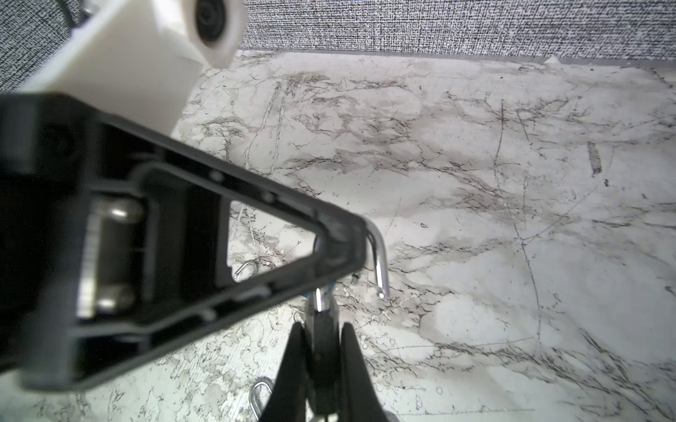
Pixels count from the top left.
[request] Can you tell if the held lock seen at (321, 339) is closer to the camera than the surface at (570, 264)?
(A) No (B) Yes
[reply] (B)
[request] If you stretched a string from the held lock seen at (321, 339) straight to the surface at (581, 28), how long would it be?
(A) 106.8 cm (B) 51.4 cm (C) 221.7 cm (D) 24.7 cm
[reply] (B)
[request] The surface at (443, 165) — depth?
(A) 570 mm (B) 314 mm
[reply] (B)
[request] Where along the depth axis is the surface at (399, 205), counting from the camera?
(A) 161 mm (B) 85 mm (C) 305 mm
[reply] (C)
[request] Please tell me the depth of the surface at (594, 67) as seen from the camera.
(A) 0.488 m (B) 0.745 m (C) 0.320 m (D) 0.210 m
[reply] (C)
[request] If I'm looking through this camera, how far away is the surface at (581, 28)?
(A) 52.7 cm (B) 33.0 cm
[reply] (B)
